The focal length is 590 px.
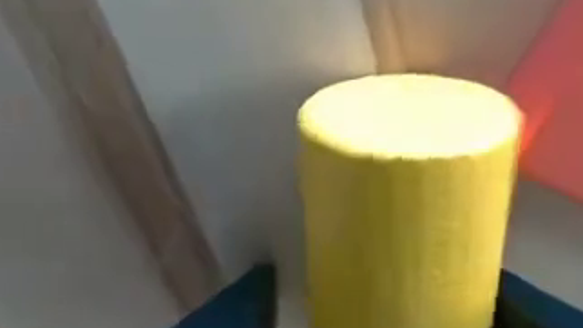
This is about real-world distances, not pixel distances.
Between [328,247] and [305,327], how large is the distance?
3.9 cm

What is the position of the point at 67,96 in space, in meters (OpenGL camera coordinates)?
(-0.033, 0.010, -0.088)

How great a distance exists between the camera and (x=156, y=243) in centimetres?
10.1

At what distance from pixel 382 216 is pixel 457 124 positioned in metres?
0.01

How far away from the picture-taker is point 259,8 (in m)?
0.08

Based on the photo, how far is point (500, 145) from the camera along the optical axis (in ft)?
0.23

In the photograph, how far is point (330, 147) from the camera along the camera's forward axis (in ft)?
0.23

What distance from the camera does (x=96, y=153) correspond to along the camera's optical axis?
93 millimetres

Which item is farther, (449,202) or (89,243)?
(89,243)

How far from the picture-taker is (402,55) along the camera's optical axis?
0.291 feet

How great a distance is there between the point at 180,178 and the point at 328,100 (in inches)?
1.14

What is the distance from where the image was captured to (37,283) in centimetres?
10.3

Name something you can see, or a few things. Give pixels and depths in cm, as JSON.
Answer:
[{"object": "yellow cylinder", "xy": [406, 225], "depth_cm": 7.1}]

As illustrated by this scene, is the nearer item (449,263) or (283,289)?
(449,263)

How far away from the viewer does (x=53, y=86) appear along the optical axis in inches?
3.44

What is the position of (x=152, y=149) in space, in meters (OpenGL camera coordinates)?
(-0.021, 0.002, -0.093)

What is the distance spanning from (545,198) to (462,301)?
0.116ft
